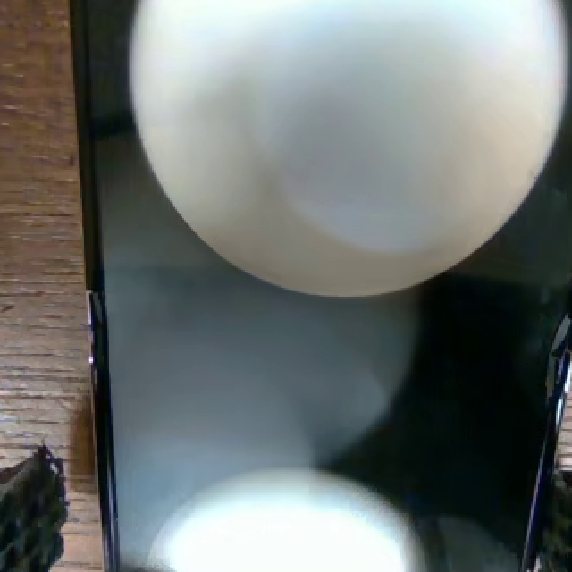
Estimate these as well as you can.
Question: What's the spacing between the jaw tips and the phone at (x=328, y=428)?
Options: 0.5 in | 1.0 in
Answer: 0.5 in

